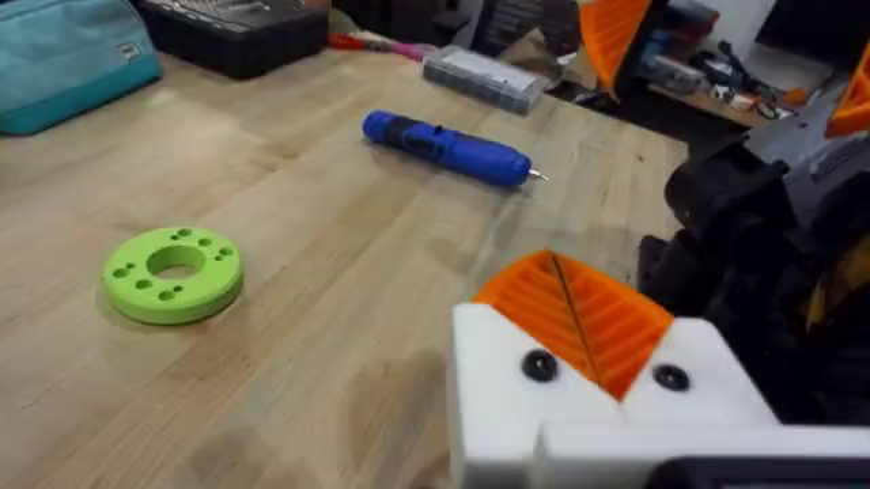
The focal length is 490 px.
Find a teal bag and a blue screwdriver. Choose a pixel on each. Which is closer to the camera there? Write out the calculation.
Teal bag: at (76, 48), depth ≈ 50.6 cm
Blue screwdriver: at (476, 156), depth ≈ 56.5 cm
Depths: 50.6 < 56.5
Closer to the camera: teal bag
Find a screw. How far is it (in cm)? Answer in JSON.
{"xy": [538, 361], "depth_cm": 11.3}
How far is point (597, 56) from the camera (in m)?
0.261
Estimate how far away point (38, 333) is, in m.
0.309
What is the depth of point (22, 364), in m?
0.291
